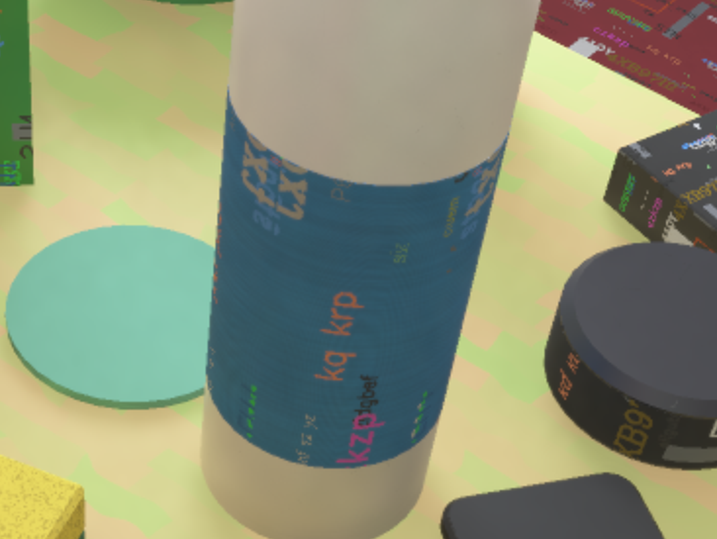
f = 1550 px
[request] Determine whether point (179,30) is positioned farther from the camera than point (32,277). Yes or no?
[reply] yes
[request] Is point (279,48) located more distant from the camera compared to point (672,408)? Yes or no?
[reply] no
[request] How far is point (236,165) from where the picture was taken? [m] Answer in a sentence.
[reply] Point (236,165) appears at a camera distance of 0.411 m.
